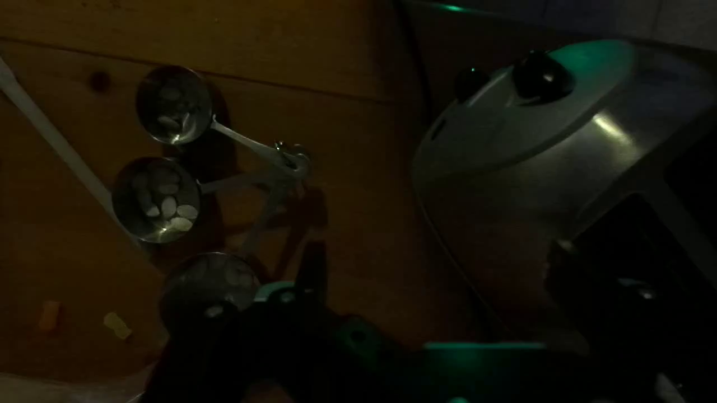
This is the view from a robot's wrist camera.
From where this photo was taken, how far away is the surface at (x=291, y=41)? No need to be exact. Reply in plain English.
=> About 339 millimeters from the camera.
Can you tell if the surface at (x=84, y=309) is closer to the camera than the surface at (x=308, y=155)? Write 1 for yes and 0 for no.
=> 0
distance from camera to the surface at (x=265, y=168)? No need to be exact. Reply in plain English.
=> I'd say 355 millimeters.
